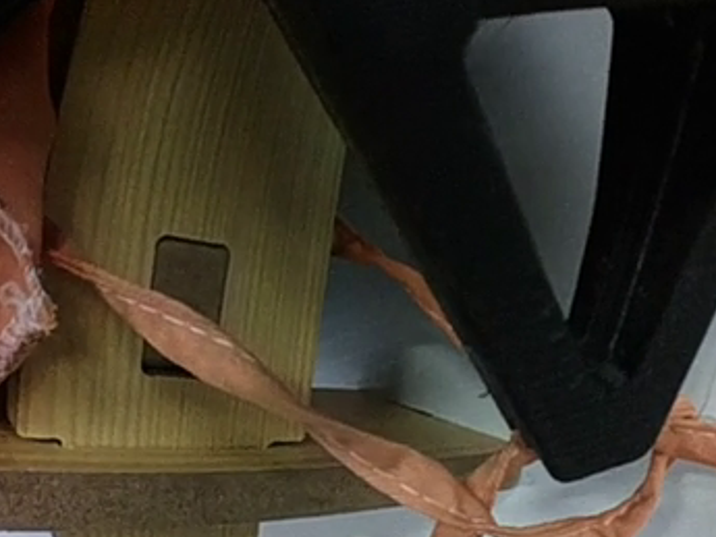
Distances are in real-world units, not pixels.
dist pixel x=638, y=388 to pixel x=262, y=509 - 5.7 centimetres
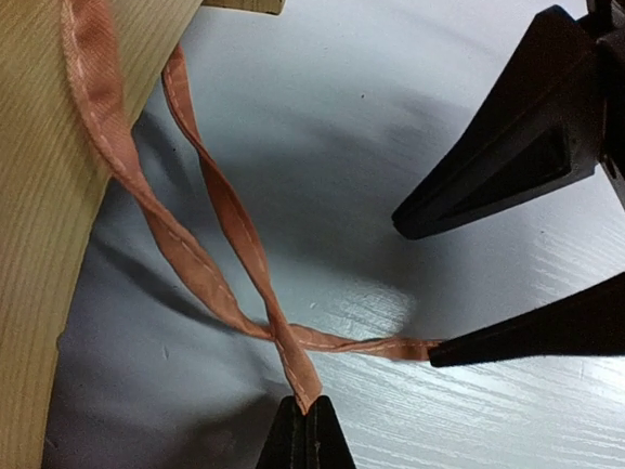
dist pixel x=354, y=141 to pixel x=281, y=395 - 8.9 centimetres
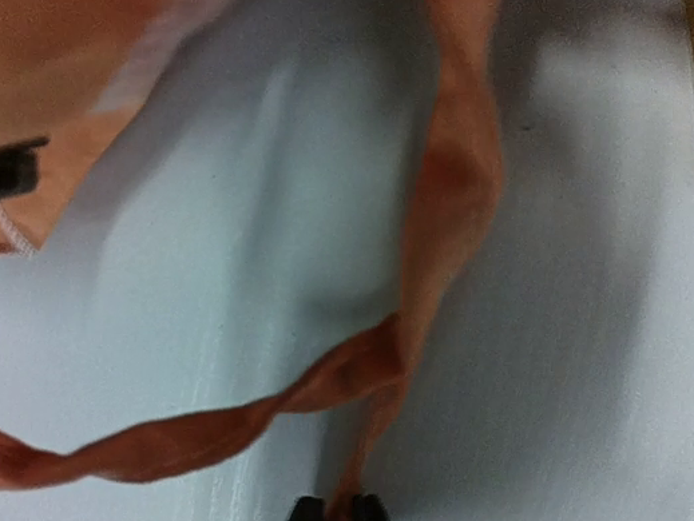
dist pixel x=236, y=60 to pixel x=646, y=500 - 15.0 centimetres
